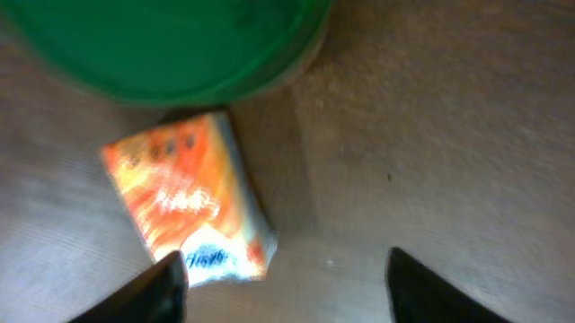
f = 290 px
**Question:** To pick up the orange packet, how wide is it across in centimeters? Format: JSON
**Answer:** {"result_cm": 5.3}

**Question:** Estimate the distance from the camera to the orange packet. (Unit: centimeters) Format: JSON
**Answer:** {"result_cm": 11.6}

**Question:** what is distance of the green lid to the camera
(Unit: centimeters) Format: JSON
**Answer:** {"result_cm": 13.0}

